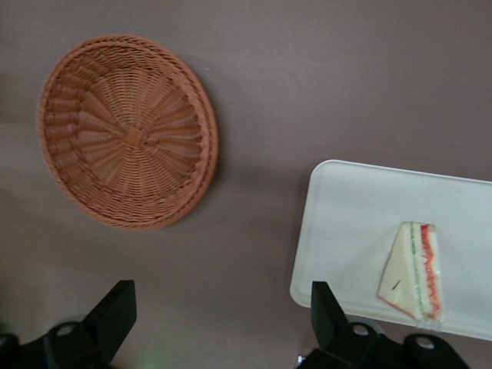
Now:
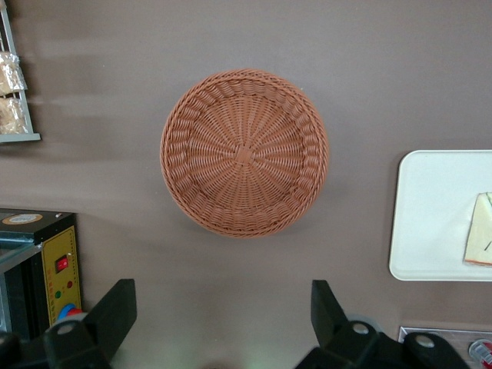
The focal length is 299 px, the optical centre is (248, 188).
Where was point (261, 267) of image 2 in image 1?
[153, 264]
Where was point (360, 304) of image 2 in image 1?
[257, 322]
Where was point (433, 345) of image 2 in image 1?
on the gripper
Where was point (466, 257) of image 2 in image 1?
[379, 293]
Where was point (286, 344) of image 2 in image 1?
[175, 351]
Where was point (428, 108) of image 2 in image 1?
[352, 110]
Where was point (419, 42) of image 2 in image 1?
[347, 29]
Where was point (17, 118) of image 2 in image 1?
out of view
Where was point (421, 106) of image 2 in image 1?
[344, 107]
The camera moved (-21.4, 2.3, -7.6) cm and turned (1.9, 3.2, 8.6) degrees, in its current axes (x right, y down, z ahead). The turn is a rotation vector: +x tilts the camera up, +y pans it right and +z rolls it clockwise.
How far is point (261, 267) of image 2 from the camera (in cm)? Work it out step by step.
Match in image 1: (153, 264)
Lens distortion: small
Without the rotation = (153, 264) rotated by (-1.9, -3.2, -8.6) degrees = (147, 291)
Parallax in x = 147 - 261 = -114 px
Pixels from centre = 147 - 248 = -101 px
Depth = (focal length * move right - pixels from centre * move ahead) / parallax = (299 * (-21.4) - (-101) * (-7.6)) / (-114) = (-6398.6 - 767.6) / (-114) = -7166.2 / (-114) = 62.9 cm
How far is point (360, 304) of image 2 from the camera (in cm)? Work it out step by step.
Match in image 1: (257, 322)
Lens distortion: small
Without the rotation = (257, 322) rotated by (-1.9, -3.2, -8.6) degrees = (261, 332)
Parallax in x = 261 - 360 = -99 px
Pixels from centre = 261 - 248 = 13 px
Depth = (focal length * move right - pixels from centre * move ahead) / parallax = (299 * (-21.4) - 13 * (-7.6)) / (-99) = (-6398.6 - (-98.8)) / (-99) = -6299.8 / (-99) = 63.6 cm
